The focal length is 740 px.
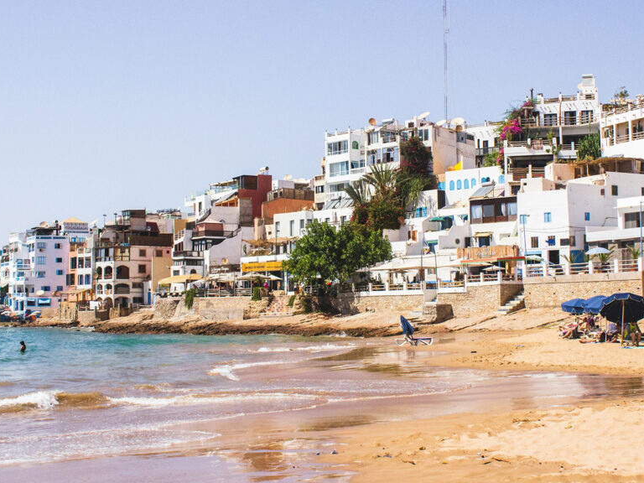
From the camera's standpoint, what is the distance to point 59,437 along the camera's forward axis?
14621 mm

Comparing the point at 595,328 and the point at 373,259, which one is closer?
the point at 595,328

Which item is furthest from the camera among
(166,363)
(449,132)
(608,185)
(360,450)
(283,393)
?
(449,132)

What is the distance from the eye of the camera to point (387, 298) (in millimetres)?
54841

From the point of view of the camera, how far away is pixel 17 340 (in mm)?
69363

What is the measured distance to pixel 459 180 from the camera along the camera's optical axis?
226ft

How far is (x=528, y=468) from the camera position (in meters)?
8.97

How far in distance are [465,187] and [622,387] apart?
53.1 m

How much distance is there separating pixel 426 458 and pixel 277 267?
6252 centimetres

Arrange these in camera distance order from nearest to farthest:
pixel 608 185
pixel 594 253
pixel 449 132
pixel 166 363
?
1. pixel 166 363
2. pixel 594 253
3. pixel 608 185
4. pixel 449 132

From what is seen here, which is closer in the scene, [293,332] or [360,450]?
[360,450]

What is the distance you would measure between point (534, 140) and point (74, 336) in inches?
1929

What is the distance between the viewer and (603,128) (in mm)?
66650

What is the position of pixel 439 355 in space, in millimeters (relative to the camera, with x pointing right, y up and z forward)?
(4782, -4611, 29654)

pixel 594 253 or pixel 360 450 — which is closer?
pixel 360 450

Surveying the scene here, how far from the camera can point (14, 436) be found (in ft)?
49.4

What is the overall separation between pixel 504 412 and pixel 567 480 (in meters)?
5.56

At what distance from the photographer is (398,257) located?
59.2m

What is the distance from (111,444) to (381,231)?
5492 cm

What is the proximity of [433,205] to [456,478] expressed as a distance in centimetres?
6156

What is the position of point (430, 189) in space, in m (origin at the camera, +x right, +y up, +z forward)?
(10.68, 5.07, 71.89)

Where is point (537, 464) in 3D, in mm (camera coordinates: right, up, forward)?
(2713, -2810, 9152)

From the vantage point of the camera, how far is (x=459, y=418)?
13504mm
